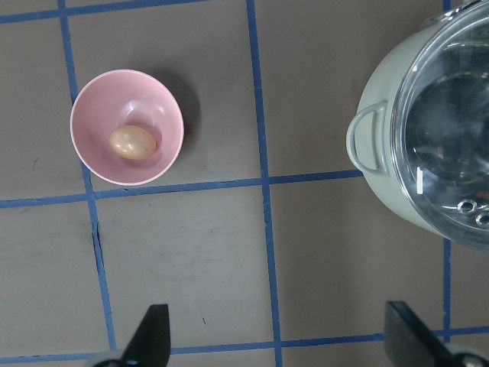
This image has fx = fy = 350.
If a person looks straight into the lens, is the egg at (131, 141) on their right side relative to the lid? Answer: yes
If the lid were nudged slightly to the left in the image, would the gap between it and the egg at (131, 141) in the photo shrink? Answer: yes
